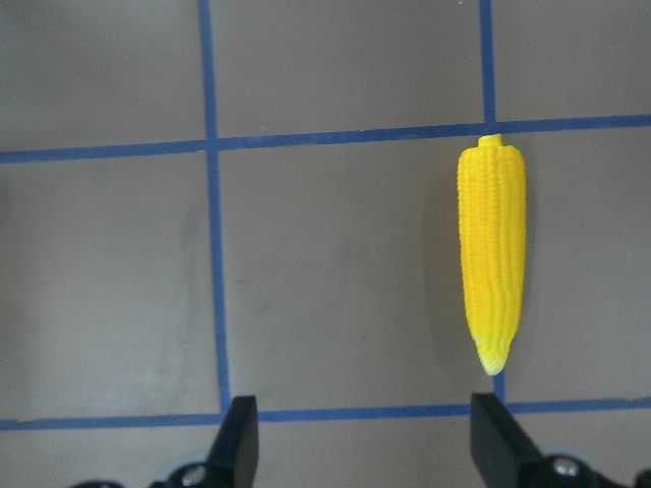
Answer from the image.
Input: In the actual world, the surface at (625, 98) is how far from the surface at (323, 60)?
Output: About 0.250 m.
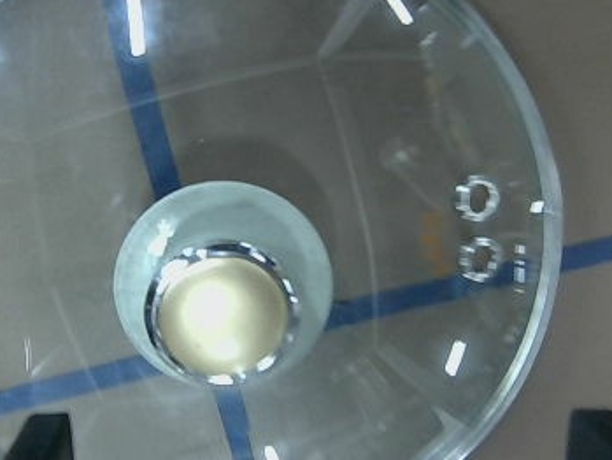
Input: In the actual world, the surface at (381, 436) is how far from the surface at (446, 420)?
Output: About 0.025 m.
